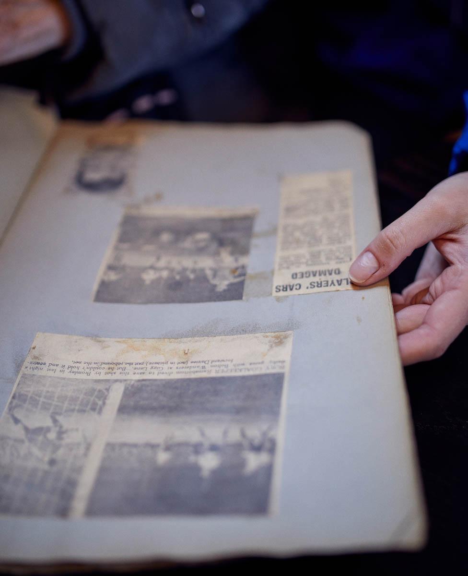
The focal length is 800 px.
Relative to the camera, the black and white photograph seen at [191, 447] sits at a depth of 37.6 centimeters.
The real-world width of the narrow newspaper column clipping seen at [314, 233] is close to 4.5 centimeters.
For the black and white photograph seen at [191, 447], the width is 9.3 centimeters.
